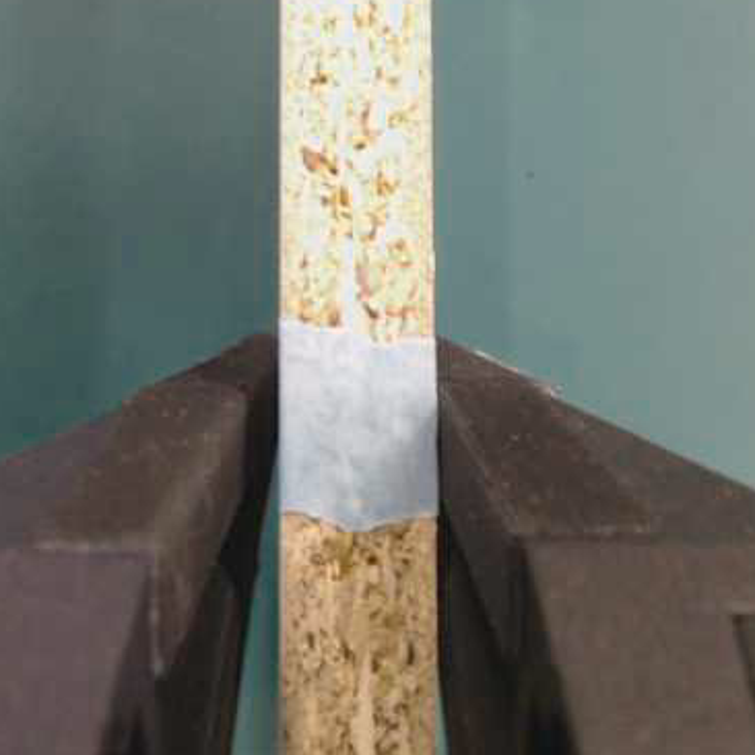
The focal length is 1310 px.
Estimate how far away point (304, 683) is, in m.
0.151
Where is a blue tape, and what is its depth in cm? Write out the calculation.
Location: (357, 425)
Edge pixels: (356, 333), (356, 529)
Span in the image = 529 − 333 = 196 px
Real span ≈ 2.3 cm
Distance = focal length × real span / span in the image = 1310 × 2.3 / 196 = 15.4 cm
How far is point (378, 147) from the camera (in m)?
0.155
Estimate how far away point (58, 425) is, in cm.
18.3
